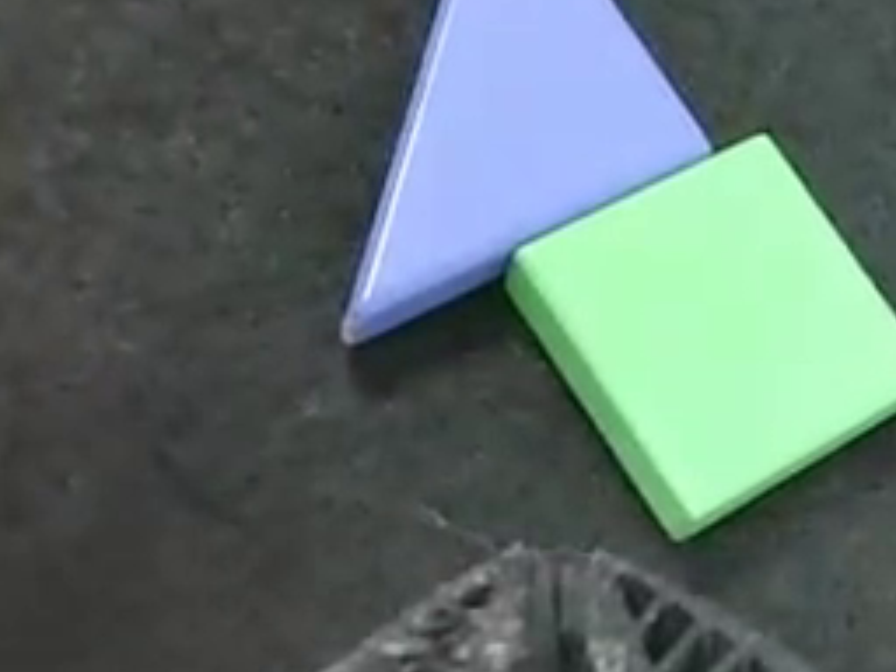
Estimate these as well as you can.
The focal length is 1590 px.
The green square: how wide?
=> 36 mm.
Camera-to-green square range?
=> 173 mm.
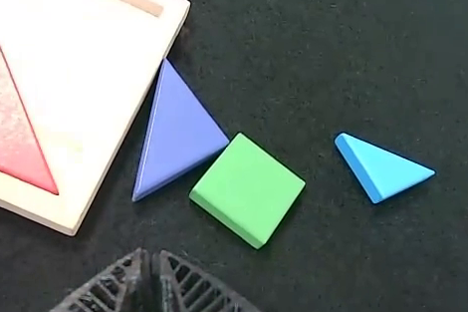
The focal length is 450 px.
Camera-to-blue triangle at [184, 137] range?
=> 184 mm.
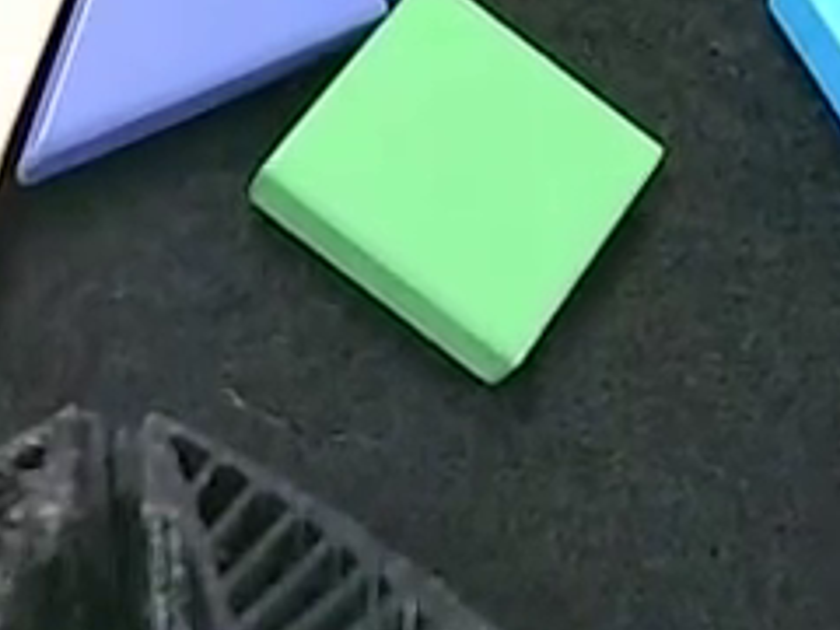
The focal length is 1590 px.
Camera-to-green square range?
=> 177 mm.
